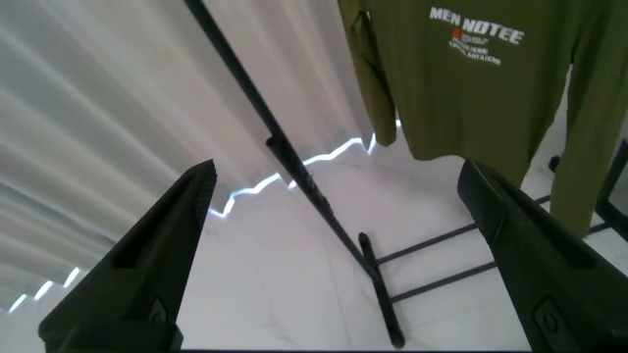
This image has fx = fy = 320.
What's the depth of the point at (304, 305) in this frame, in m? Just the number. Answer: 1.15
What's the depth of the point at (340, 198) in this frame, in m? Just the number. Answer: 1.39
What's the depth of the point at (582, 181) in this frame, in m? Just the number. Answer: 0.48
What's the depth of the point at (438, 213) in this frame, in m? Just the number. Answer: 1.16
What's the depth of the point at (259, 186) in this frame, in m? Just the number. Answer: 1.62
